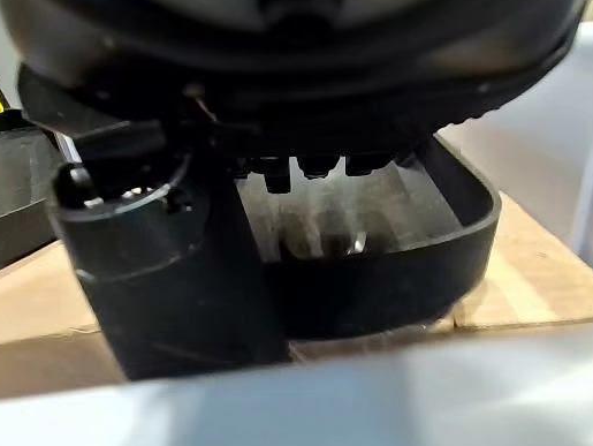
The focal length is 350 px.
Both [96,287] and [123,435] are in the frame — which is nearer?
[96,287]

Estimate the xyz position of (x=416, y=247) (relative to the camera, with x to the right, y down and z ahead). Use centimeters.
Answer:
(3.1, 0.6, 9.2)

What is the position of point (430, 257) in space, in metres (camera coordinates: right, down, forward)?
(0.036, 0.009, 0.096)

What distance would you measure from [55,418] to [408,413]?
3.85 inches

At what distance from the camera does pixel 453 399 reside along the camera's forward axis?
0.090 metres

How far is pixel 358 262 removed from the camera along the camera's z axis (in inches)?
3.52

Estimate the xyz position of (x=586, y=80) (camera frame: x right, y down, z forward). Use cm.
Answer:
(11.8, -5.8, 15.0)

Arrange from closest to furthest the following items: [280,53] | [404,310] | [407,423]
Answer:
[280,53] < [407,423] < [404,310]

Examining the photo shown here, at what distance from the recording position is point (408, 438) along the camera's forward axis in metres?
0.071

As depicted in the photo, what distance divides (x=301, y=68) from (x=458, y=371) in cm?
7.7

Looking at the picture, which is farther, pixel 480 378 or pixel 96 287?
pixel 480 378

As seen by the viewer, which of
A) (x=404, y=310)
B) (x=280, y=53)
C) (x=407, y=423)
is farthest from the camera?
(x=404, y=310)

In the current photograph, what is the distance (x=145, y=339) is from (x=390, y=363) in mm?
58

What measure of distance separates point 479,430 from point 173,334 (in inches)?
3.92

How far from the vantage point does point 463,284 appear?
11.3cm

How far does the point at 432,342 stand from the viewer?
11.6cm

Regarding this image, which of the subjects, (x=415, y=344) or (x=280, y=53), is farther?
(x=415, y=344)

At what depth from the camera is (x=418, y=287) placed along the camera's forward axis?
100 mm

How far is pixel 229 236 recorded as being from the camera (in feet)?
0.202

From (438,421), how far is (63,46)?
0.319ft

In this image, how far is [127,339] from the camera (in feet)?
0.202

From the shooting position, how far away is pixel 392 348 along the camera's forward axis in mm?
95

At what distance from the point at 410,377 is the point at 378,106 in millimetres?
62
